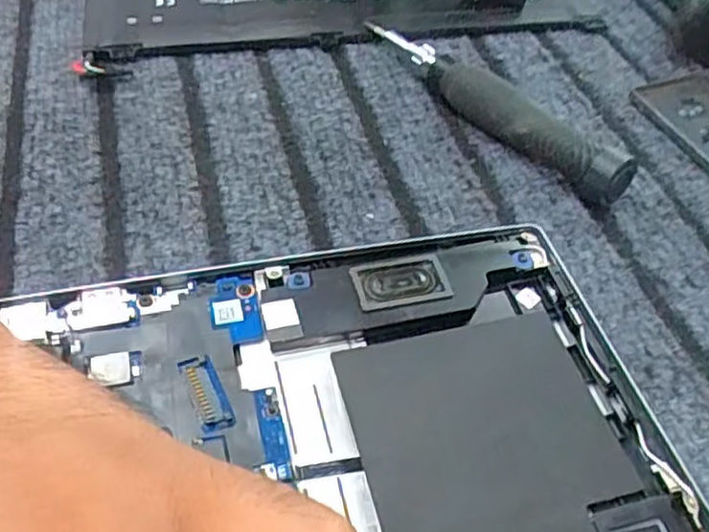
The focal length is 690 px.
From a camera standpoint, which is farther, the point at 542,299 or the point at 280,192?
the point at 280,192

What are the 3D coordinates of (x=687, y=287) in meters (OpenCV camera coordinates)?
(0.116, 0.008, 0.242)

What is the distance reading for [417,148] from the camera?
285 mm

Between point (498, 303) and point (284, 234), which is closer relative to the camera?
point (498, 303)

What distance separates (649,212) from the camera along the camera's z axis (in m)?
0.266

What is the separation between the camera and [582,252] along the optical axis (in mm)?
251

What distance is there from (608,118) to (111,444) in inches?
10.32

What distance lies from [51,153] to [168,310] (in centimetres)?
10.5

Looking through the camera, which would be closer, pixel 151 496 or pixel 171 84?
pixel 151 496

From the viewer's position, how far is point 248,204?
259 mm

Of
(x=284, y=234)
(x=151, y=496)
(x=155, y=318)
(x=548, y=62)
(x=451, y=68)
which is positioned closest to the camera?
(x=151, y=496)

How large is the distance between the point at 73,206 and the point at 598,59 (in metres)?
0.250

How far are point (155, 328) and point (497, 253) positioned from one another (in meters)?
0.111

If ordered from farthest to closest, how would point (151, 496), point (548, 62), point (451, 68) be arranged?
point (548, 62), point (451, 68), point (151, 496)

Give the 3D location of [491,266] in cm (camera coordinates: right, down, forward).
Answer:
(4.5, 0.0, 22.6)

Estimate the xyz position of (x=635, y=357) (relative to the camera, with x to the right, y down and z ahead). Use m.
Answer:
(0.089, 0.029, 0.221)

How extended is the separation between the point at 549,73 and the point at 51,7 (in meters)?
0.244

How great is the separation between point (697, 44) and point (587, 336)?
20.0 centimetres

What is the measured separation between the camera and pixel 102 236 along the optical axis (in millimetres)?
244

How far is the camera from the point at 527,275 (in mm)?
227

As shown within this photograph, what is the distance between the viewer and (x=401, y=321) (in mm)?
209

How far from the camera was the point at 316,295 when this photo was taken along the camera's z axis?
21.1 cm

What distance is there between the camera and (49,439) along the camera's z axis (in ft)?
0.370
